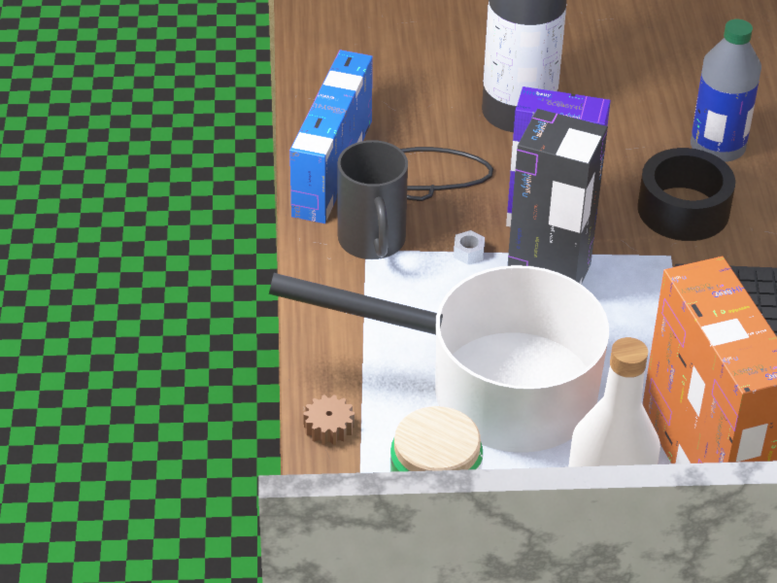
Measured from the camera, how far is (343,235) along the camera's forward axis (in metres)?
2.10

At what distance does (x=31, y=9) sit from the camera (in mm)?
3914

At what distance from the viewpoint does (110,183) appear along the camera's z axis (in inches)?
139.23

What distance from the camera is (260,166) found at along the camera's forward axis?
3.58 meters

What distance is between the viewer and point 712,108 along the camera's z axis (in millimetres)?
2183

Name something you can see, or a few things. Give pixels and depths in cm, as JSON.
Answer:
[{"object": "bottle", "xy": [726, 94], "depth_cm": 216.2}, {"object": "box", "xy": [711, 369], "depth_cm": 175.3}]

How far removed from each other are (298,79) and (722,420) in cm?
79.7

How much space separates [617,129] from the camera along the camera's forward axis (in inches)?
89.33

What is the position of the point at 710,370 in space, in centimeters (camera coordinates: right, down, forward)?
(29.2, 7.2, 175.6)

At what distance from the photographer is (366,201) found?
6.707 ft

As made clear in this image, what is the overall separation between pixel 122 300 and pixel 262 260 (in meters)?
0.26

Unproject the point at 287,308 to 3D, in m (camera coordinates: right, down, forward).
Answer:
(-0.107, 0.018, 2.047)

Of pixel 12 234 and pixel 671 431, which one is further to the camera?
pixel 12 234

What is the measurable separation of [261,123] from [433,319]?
5.959 feet

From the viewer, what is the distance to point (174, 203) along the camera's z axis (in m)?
3.50

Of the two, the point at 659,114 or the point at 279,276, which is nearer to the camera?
the point at 279,276

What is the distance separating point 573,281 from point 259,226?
157.2 cm

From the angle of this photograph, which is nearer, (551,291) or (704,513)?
(704,513)
